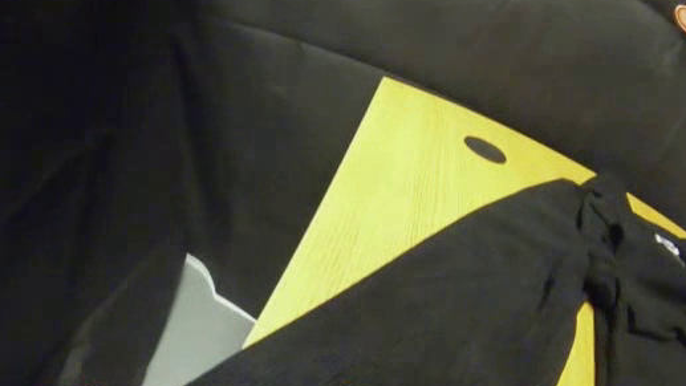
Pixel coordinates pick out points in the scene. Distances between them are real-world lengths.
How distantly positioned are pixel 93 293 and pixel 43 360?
0.149m

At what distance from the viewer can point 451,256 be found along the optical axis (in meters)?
0.243

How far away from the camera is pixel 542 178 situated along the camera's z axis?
1.499ft

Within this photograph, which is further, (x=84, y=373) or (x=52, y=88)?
(x=84, y=373)

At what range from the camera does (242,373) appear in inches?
5.49

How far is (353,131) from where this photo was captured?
2.291 ft

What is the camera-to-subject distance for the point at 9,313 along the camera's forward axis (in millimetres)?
365

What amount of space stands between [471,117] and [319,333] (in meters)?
0.479

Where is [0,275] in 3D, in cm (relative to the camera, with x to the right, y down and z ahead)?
(-37.6, 10.0, 34.4)

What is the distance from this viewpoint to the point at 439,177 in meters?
0.350

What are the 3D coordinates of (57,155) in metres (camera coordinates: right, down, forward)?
(-0.334, -0.059, 0.415)

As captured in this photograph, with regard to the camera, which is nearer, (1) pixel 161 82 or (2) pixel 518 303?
(2) pixel 518 303

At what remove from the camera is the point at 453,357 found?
0.181m

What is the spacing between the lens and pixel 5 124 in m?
0.311

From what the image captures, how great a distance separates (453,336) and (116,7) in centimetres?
55.4

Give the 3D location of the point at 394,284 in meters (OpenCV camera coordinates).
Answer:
(0.028, 0.051, 0.207)

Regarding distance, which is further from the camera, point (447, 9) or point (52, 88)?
point (447, 9)

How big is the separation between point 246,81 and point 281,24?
0.130 metres

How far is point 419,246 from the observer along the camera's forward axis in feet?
0.794

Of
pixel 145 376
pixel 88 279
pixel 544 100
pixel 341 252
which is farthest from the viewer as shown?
pixel 145 376

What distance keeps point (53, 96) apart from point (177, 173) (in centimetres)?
40.5

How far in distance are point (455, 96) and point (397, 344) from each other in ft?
1.796

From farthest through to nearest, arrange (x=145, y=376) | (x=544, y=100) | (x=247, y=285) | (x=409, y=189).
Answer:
1. (x=247, y=285)
2. (x=145, y=376)
3. (x=544, y=100)
4. (x=409, y=189)
